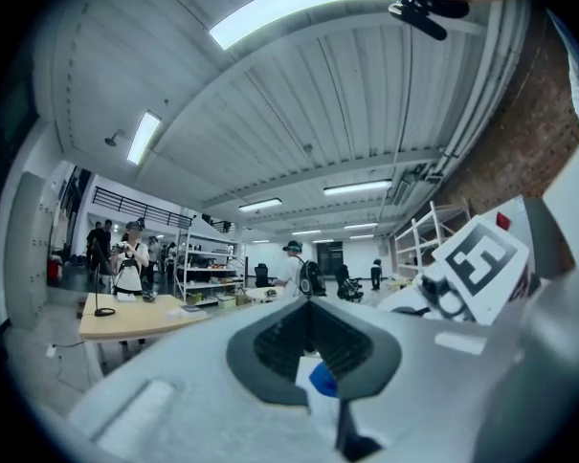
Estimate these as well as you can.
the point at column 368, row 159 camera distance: 1.9 m
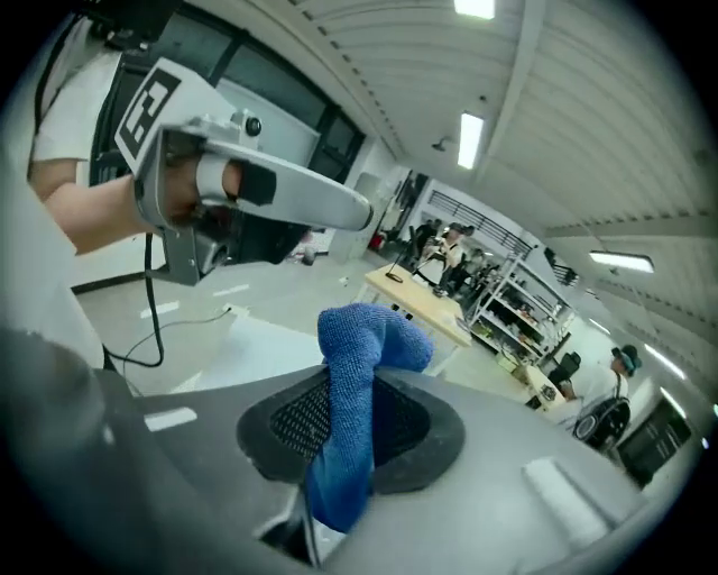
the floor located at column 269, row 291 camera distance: 1.8 m
